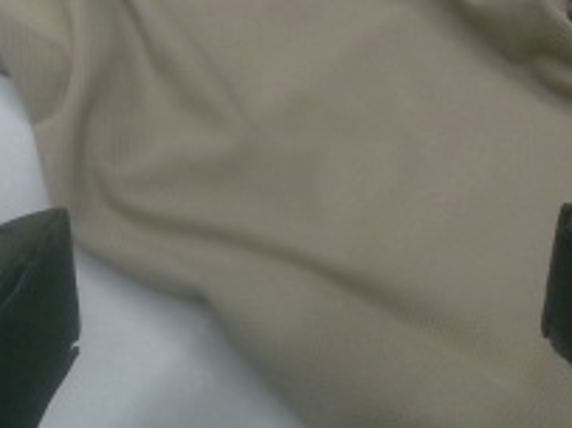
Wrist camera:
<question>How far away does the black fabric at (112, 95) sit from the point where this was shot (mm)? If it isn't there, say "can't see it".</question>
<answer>can't see it</answer>
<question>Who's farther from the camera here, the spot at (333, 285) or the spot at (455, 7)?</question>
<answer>the spot at (455, 7)</answer>
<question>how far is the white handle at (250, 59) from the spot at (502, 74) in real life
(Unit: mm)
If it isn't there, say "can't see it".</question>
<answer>can't see it</answer>
